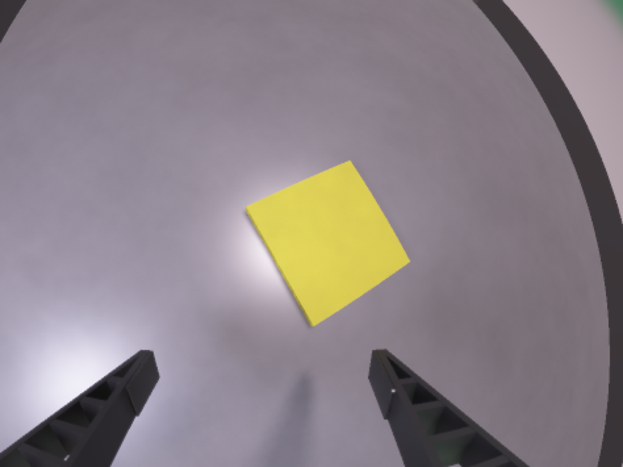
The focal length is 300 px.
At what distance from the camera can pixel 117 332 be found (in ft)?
0.438

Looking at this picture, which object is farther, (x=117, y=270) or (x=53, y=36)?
(x=53, y=36)

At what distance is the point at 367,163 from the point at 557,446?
0.399m

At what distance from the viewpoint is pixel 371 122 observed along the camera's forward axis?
0.730ft

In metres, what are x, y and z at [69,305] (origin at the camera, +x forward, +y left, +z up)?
(0.128, 0.139, -0.039)

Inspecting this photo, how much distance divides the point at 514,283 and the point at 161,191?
0.292 m

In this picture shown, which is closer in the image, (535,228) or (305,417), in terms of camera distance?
(305,417)

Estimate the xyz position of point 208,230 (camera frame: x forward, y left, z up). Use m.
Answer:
(0.164, 0.059, 0.002)

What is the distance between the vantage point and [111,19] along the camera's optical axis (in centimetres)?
18.9

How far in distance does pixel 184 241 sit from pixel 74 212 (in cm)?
7.7

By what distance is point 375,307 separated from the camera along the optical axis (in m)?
0.181

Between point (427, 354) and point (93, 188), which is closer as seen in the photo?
point (93, 188)

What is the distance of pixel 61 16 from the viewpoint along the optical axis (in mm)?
176

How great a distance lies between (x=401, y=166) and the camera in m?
0.218

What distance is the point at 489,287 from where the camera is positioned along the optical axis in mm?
216

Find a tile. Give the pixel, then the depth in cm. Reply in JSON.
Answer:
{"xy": [327, 240], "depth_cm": 17.8}

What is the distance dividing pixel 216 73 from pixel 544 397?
42.9cm

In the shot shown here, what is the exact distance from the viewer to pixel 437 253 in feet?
0.678
